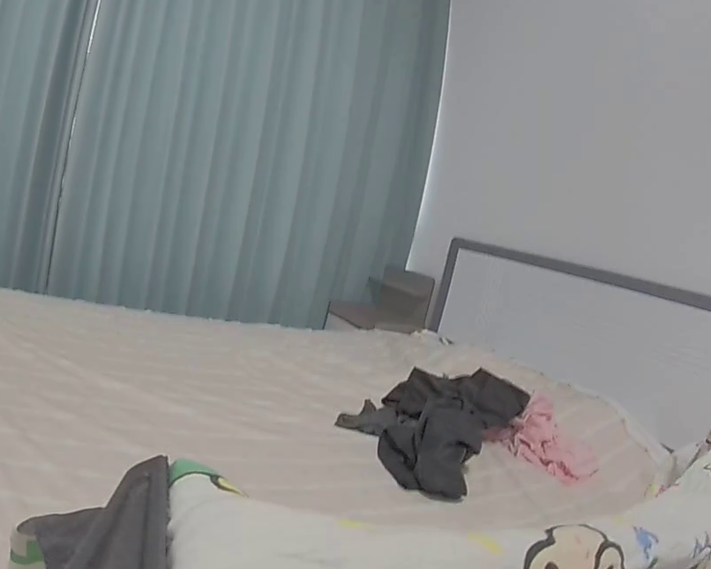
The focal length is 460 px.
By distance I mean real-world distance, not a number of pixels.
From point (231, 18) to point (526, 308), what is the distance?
1.601 metres

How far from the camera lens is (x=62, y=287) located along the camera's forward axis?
149.2cm

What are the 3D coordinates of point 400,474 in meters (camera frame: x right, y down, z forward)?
(0.097, 0.348, 0.864)

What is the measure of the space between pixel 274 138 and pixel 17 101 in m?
1.053

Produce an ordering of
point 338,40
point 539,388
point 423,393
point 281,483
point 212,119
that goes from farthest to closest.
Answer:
point 338,40
point 212,119
point 539,388
point 423,393
point 281,483

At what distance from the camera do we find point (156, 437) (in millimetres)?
737

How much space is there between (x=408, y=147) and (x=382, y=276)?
25.23 inches

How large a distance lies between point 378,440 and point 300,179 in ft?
4.136

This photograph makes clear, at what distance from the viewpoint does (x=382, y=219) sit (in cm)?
226.4

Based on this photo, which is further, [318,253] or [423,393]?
[318,253]

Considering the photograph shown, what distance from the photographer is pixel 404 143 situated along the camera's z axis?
2248 mm

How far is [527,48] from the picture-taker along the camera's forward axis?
6.074 feet

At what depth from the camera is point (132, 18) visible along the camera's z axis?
1.398 metres

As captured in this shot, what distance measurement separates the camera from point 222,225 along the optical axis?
1799 mm

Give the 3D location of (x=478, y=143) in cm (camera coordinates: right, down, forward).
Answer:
(57.6, -60.9, 208.2)

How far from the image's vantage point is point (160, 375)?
0.982m

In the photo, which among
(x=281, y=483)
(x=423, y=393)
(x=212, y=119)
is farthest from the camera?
(x=212, y=119)

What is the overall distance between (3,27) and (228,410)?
1.545 meters

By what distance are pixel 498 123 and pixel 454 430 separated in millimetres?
1506

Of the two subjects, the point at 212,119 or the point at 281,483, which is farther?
the point at 212,119

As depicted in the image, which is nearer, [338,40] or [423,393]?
[423,393]

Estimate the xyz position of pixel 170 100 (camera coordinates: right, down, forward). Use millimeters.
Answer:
(-673, -713, 1560)

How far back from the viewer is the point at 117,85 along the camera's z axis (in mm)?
1431
